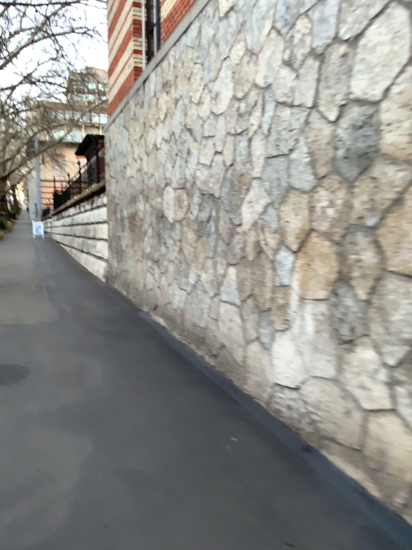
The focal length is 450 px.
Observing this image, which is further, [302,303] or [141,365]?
[141,365]

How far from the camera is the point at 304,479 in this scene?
2646 mm

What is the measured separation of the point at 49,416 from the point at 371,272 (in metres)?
2.66

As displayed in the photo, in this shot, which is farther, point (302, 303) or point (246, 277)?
point (246, 277)

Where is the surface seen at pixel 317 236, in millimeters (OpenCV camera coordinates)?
(727, -211, 2930)

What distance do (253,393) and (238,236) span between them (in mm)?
1364

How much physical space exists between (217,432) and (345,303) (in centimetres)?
136

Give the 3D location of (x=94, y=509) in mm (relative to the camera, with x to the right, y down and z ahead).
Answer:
(-592, 1283, 2422)

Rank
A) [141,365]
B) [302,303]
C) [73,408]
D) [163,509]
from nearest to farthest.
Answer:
[163,509]
[302,303]
[73,408]
[141,365]

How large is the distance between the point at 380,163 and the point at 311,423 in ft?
5.72

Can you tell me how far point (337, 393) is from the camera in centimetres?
279

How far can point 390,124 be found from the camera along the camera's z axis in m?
2.30

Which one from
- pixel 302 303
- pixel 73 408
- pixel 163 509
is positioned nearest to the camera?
pixel 163 509

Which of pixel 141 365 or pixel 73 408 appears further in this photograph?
pixel 141 365

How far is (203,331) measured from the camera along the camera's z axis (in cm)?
495

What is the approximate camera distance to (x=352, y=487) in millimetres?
2541

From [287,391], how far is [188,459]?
0.91 metres

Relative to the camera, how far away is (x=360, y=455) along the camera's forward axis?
8.49 feet

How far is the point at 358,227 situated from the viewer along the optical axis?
2543 millimetres

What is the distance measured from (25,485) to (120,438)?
70 cm

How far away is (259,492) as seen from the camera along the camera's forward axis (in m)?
2.53

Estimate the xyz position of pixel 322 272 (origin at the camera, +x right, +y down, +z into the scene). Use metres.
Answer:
(0.75, 0.02, 2.91)

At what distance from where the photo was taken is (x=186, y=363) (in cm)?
484
